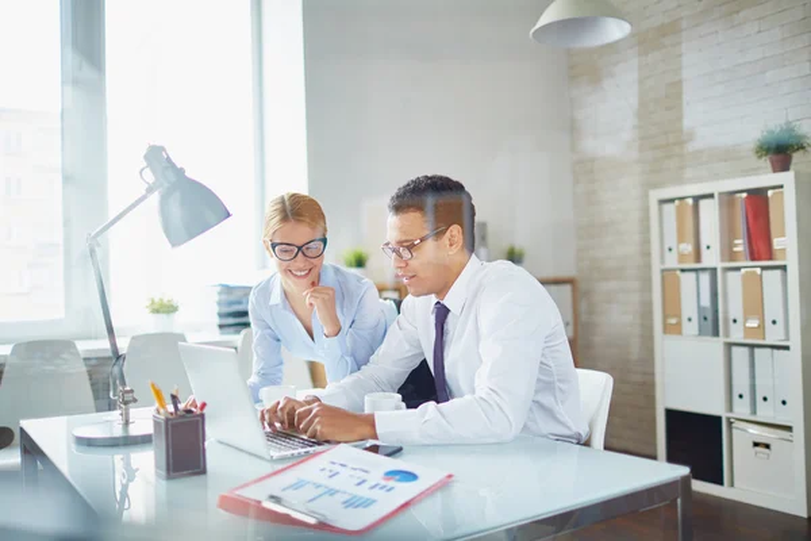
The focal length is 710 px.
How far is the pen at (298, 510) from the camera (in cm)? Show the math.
Edge pixels: (265, 498), (327, 523)
Real size across the view: about 7.4 cm
Size in pixels = sqrt((327 - 265)^2 + (523 - 498)^2) = 67 px
Distance from the camera = focal length * real size / size in pixels = 710 * 7.4 / 67 = 78.4 cm
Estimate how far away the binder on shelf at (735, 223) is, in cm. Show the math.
Edge pixels: (733, 193), (737, 261)
Real size across the view: about 23.9 cm
Size in pixels = sqrt((737 - 733)^2 + (261 - 193)^2) = 68 px
Distance from the camera = focal length * real size / size in pixels = 710 * 23.9 / 68 = 249.5 cm
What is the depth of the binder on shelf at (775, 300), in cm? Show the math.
Edge pixels: (773, 269), (777, 341)
Real size across the view: about 24.1 cm
Size in pixels = sqrt((777 - 773)^2 + (341 - 269)^2) = 72 px
Distance from the camera = focal length * real size / size in pixels = 710 * 24.1 / 72 = 237.7 cm
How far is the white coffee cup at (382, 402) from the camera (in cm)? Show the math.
Edge pixels: (363, 406), (404, 402)
Real size across the view: about 7.1 cm
Size in pixels = sqrt((404 - 363)^2 + (406 - 402)^2) = 41 px
Distance from the camera = focal length * real size / size in pixels = 710 * 7.1 / 41 = 123.0 cm
